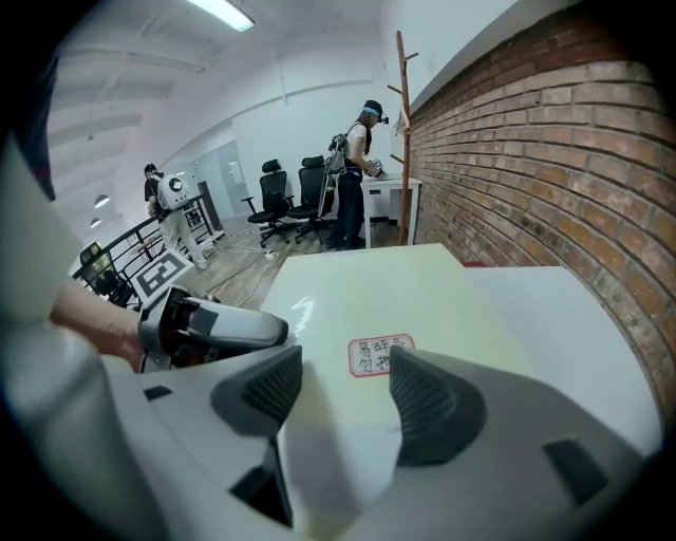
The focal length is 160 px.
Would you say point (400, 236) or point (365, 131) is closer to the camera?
point (400, 236)

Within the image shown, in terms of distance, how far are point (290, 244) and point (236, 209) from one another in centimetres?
187.8

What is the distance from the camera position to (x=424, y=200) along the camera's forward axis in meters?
1.331

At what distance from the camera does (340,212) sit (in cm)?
167.7

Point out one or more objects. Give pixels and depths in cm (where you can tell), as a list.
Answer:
- label (380, 355)
- folder (392, 291)
- person (353, 173): 132.9 cm

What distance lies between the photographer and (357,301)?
0.437 ft

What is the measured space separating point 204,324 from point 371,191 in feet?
5.591

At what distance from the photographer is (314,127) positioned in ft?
5.893

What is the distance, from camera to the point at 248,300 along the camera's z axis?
1338 mm

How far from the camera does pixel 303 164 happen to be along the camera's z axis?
2.053m

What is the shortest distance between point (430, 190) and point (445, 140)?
438 millimetres

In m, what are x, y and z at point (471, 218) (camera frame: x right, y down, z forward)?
(0.651, -0.259, 0.663)

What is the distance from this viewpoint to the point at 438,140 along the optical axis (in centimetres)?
84.5

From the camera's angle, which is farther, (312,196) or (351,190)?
(312,196)

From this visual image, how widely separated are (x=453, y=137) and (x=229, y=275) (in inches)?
96.63

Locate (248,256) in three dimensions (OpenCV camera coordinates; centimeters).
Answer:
(-132.4, -17.8, 203.0)

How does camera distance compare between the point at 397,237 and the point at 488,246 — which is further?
the point at 397,237

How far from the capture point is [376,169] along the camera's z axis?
135.3cm
